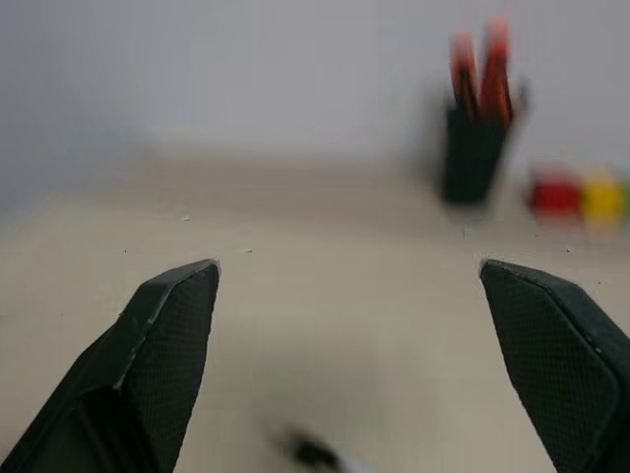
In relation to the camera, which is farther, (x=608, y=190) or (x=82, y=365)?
(x=608, y=190)

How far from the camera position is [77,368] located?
0.197ft

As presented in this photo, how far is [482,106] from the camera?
0.39 m

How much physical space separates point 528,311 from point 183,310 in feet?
0.23

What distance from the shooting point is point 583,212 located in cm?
42.3

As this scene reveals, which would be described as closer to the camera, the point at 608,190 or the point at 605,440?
the point at 605,440

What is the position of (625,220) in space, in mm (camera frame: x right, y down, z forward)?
(340, -20, 419)

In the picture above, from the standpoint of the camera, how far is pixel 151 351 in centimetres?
6.3

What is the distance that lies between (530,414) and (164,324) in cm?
7.6

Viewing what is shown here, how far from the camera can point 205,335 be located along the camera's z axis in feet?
0.31

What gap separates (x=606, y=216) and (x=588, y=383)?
1.495ft

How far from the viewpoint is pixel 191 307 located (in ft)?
0.28

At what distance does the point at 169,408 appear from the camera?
0.07 m

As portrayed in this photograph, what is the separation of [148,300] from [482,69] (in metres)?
0.42

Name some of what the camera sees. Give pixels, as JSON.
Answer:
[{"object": "pen holder", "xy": [474, 147]}]

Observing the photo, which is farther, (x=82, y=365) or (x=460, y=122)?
(x=460, y=122)

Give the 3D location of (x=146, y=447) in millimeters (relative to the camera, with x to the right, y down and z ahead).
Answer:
(-28, 34, 62)

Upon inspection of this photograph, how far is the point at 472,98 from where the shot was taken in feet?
1.31
